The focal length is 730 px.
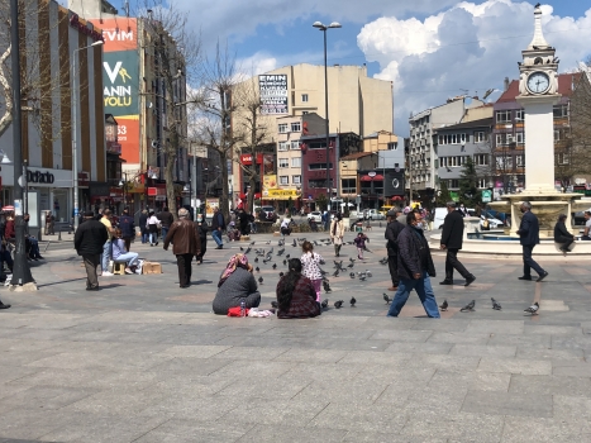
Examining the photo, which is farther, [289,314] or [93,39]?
[93,39]

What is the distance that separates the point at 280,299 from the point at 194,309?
85.4 inches

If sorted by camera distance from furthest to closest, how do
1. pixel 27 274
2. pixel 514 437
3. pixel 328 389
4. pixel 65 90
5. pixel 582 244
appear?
pixel 65 90, pixel 582 244, pixel 27 274, pixel 328 389, pixel 514 437

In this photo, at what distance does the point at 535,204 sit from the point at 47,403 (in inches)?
875

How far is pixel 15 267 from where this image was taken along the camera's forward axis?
14468 mm

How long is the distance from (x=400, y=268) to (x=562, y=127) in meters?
57.4

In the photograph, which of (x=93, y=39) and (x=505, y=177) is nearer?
(x=93, y=39)

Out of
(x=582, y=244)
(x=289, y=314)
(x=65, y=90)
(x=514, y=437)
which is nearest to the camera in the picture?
(x=514, y=437)

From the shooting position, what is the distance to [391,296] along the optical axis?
13412 millimetres

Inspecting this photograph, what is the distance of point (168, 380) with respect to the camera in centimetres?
695

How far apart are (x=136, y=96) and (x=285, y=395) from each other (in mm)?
60725

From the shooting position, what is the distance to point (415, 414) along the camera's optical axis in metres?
5.62

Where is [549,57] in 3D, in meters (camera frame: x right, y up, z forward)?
(9.41, 6.07, 26.53)

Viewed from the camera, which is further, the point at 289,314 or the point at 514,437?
the point at 289,314

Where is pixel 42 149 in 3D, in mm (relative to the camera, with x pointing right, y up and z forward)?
(-16589, 4694, 48696)

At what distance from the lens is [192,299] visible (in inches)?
527

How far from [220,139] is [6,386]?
34823mm

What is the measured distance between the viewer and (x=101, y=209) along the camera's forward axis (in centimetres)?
1897

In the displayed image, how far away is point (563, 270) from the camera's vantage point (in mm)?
18200

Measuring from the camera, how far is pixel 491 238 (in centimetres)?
2619

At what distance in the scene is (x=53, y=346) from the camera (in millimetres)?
8770

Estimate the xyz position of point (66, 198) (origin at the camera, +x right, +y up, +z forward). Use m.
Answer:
(-16.43, 1.68, 53.19)

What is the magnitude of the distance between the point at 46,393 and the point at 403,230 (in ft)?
17.3
